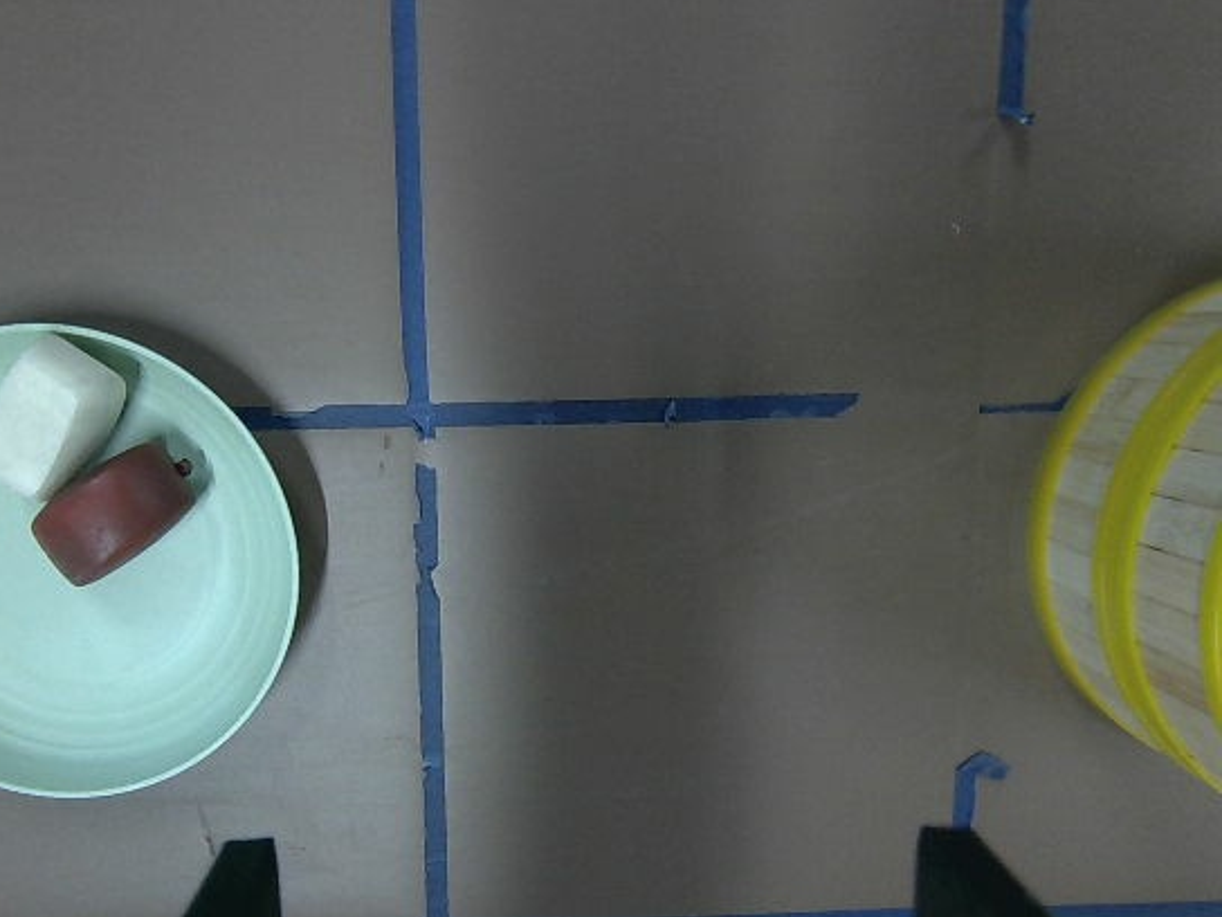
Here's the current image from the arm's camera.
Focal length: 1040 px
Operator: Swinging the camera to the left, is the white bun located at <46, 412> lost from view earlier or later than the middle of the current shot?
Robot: later
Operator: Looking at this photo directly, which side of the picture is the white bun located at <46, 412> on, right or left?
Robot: left
